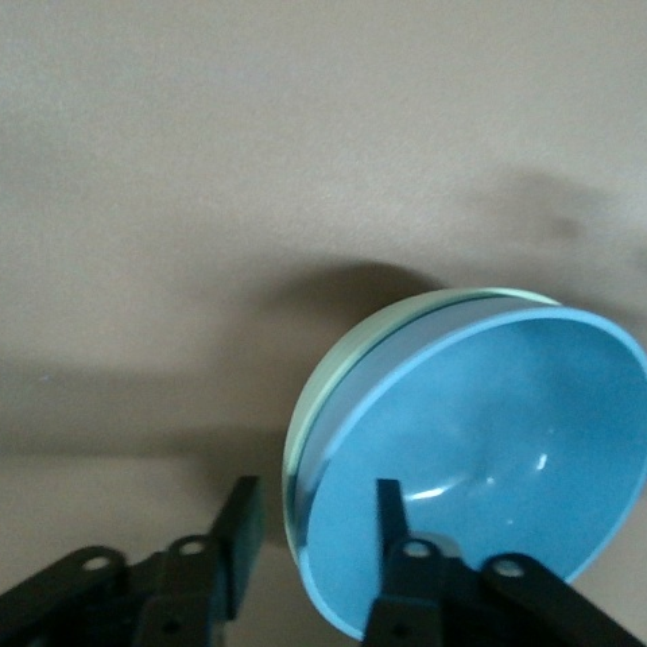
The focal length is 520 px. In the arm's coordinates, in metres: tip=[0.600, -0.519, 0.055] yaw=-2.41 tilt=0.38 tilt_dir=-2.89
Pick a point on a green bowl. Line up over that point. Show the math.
Green bowl: at (307, 401)
Going straight down, the gripper lands at: (279, 448)
Gap right in the image ≈ 0.001 m
Gap up in the image ≈ 0.039 m
Image right, in the arm's axes = (cos(yaw), sin(yaw)) = (cos(-2.41), sin(-2.41)) = (-0.744, -0.668)
Image up, in the arm's axes = (-sin(yaw), cos(yaw)) = (0.668, -0.744)
Move = gap right × image right + gap up × image up = 0.001 × (-0.744, -0.668) + 0.039 × (0.668, -0.744) = (0.025, -0.030) m
New position = tip + move = (0.600, -0.519) + (0.025, -0.030) = (0.625, -0.549) m
Length of the move = √(0.025² + (-0.030)²) = 0.039 m
Lined up before moving (within 0.02 m)? 0.039 ≥ 0.02, so no
